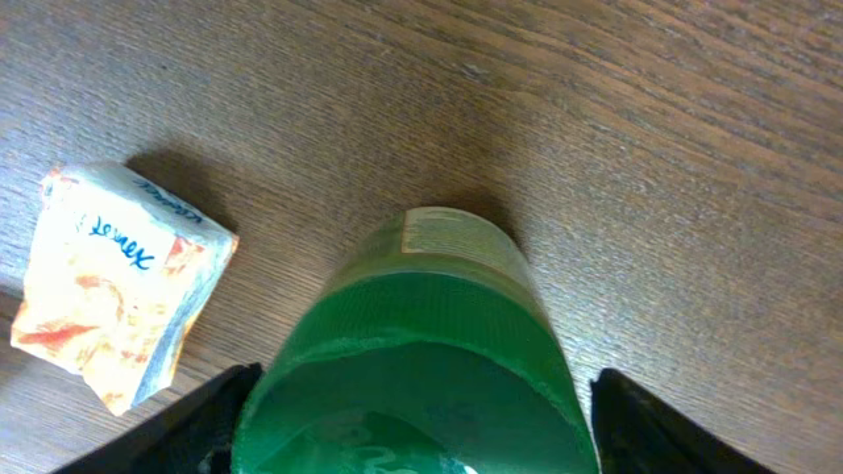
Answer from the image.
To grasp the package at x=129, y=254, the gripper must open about 6 cm.
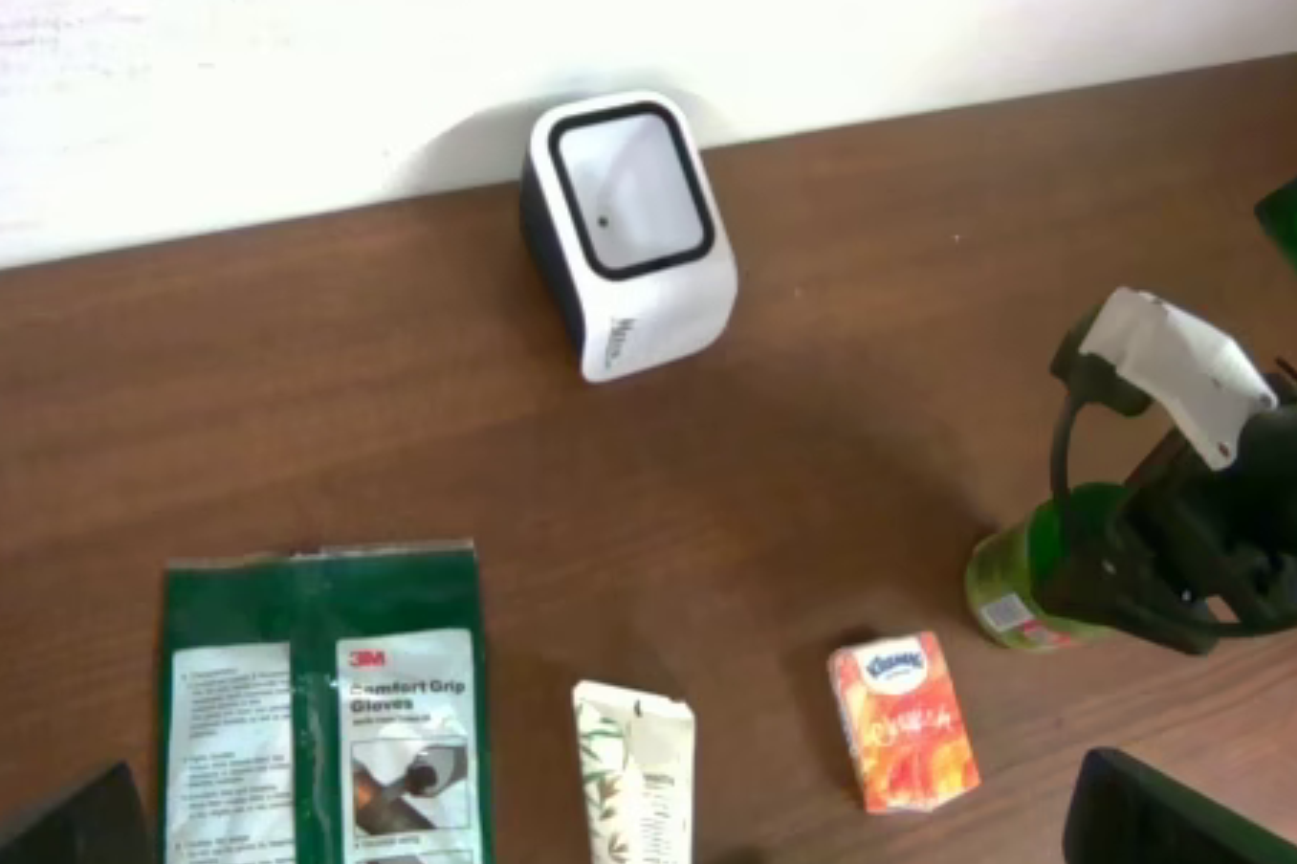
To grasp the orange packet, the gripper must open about 6 cm.
